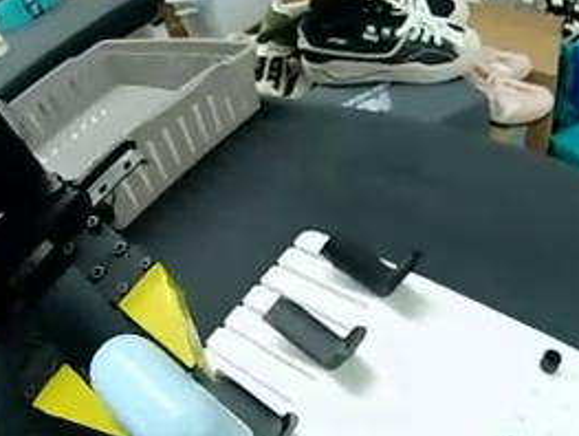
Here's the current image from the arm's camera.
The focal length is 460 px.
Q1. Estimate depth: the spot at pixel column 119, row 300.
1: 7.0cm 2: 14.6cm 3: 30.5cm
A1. 2

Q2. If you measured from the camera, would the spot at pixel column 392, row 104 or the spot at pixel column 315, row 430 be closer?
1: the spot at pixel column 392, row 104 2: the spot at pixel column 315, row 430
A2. 2

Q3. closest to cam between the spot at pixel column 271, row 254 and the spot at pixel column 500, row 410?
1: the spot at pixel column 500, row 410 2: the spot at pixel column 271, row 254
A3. 1

